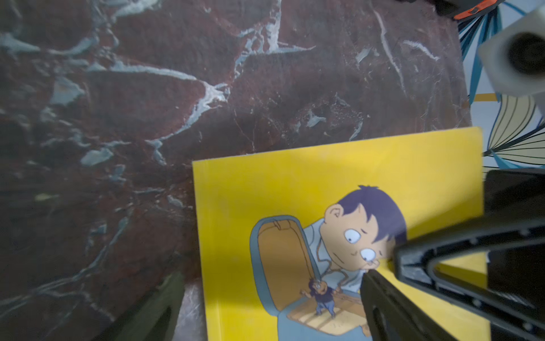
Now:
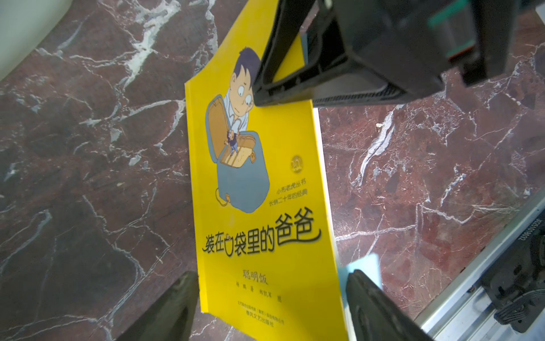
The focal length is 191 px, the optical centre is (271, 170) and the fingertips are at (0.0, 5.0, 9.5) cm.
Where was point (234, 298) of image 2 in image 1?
out of view
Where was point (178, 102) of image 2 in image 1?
[206, 86]
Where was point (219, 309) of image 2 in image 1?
out of view
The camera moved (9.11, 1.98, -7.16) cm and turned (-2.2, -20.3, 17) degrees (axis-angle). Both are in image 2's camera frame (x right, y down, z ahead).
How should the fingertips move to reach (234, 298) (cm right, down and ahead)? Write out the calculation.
Match in image 1: out of view, so can't triangulate
Depth by eye ≈ 14.4 cm
Right of the camera ≈ -2.9 cm
Down from the camera ≈ 9.1 cm
Offset = (right, down, depth) − fingertips = (-2.9, 9.1, 14.4) − (0.0, 5.0, 9.5) = (-2.9, 4.1, 4.9) cm
Between the fingers? no
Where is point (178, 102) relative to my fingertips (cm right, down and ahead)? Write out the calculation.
Match in image 1: (206, 86)
Lens distortion: small
Corrected for the turn = (206, 86) rotated by (2.2, 20.3, -17) degrees = (254, 96)
Disparity in x = 254 − 178 = 76 px
Pixels from centre = 254 − 271 = -17 px
Depth = (focal length × move right − pixels from centre × move ahead) ÷ disparity = (191 × 9.11 − (-17) × (-7.16)) ÷ 76 = (1740.01 − 121.72) ÷ 76 = 1618.29 ÷ 76 = 21.3 cm
Right of the camera ≈ -10.5 cm
Down from the camera ≈ -7.1 cm
Offset = (right, down, depth) − fingertips = (-10.5, -7.1, 21.3) − (0.0, 5.0, 9.5) = (-10.5, -12.1, 11.8) cm
Between the fingers? no
